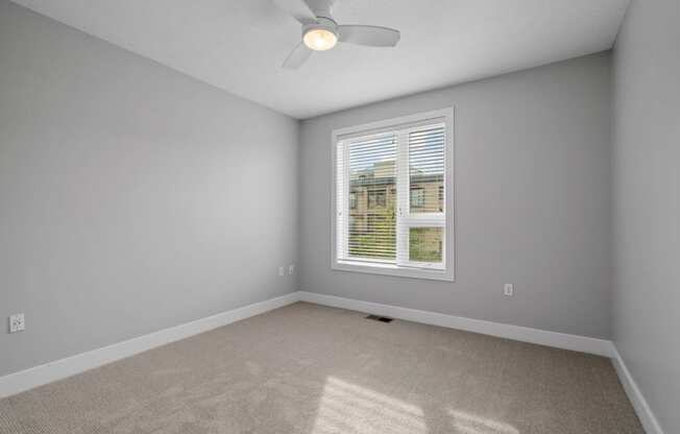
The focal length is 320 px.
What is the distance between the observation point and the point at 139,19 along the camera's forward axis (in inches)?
93.4

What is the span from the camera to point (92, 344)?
8.42 feet

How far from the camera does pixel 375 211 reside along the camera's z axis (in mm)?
4207

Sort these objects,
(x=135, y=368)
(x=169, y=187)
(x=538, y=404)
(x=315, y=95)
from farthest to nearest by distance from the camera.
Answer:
(x=315, y=95)
(x=169, y=187)
(x=135, y=368)
(x=538, y=404)

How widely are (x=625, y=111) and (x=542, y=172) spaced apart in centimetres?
80

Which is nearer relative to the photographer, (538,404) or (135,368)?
(538,404)

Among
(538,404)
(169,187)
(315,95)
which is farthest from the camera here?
(315,95)

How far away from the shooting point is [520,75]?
10.3ft

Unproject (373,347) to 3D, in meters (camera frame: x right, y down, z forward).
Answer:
(0.31, 1.19, 2.96)

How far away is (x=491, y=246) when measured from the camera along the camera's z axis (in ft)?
10.7

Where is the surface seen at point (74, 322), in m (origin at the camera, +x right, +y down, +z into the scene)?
(-2.03, 0.81, 2.48)

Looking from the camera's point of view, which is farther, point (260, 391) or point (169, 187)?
point (169, 187)

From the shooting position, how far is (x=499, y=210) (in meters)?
3.23

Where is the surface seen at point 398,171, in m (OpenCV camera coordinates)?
(0.72, -0.55, 3.96)

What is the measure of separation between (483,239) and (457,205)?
442 millimetres

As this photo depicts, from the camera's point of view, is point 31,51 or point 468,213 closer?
point 31,51

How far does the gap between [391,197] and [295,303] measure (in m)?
1.98

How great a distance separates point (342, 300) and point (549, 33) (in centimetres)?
348

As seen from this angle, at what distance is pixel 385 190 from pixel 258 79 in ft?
6.38

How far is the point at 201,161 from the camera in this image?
3418mm

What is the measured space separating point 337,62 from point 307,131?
5.84 ft

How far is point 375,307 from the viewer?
4004 mm

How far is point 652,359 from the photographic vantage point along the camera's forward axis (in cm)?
173
